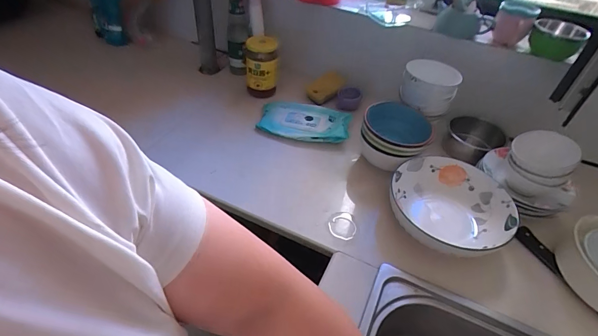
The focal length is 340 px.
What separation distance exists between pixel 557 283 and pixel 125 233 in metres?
0.710

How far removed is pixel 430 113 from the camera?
30.70 inches

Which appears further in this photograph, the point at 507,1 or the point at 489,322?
the point at 507,1

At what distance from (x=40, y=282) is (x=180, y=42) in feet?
3.460

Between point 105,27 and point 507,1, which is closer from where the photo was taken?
point 507,1

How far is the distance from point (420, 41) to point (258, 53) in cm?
42.0

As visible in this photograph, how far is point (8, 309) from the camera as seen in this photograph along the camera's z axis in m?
0.140

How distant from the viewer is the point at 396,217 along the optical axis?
25.99 inches

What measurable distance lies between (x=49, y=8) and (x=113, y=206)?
4.269ft

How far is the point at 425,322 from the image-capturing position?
582 millimetres

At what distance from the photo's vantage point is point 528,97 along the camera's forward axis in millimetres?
826

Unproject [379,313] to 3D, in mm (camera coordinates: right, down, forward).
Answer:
(132, 241, 558)

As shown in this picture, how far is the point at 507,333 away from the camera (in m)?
0.540

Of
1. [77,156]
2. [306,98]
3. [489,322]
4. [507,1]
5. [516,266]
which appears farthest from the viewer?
[306,98]

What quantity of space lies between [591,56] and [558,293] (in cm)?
39.6

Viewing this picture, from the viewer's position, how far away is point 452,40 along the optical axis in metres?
0.816

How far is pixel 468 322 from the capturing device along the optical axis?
1.831 feet

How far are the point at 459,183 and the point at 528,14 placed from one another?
1.284ft

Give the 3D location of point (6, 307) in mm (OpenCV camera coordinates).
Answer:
(-121, 57, 139)

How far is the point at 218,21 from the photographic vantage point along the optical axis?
925 mm

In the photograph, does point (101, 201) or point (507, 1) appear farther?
point (507, 1)

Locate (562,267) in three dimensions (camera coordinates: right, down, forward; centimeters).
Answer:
(46.6, 17.7, 59.7)

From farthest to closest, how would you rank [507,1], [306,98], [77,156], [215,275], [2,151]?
[306,98]
[507,1]
[215,275]
[77,156]
[2,151]
